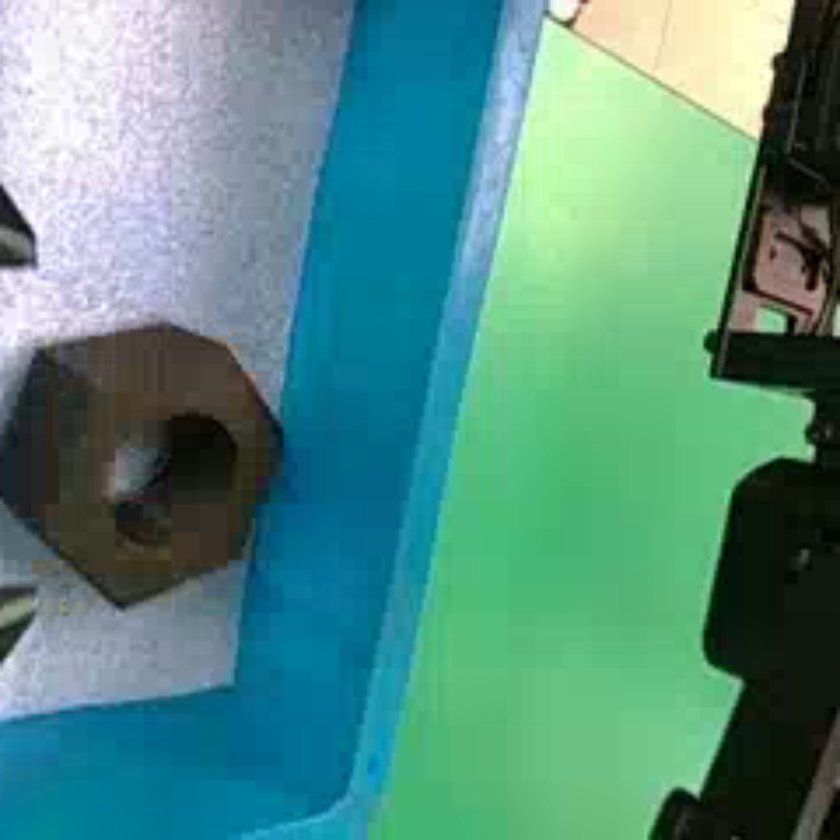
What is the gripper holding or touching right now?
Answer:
Nothing that can be seen
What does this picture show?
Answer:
It shows a close view of a brown hex nut inside a blue bin on a green surface, with black equipment at the right.
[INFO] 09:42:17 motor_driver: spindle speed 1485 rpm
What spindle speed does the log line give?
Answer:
1485 rpm
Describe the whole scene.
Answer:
A large brown hex nut sits in a blue bin with a pale, speckled bottom. The bin rests on a green surface, and dark equipment runs along the right side. Two tips, likely the gripper's, poke in from the left edge.
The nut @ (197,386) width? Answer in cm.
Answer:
about 11.1 cm
